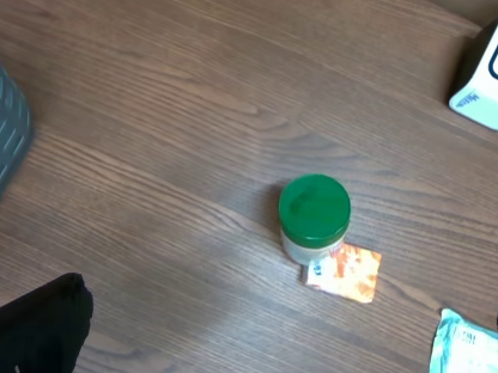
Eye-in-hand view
(1) Ranked by vertical place in the image, with rank 1 nearest the top edge, which of the green-lidded jar or the orange packet @ (x=341, y=275) has the higher-numbered rank?
Solution: the orange packet
(2) If the items were listed from top to bottom as they appear in the image, would the orange packet @ (x=341, y=275) come before the green-lidded jar?
Solution: no
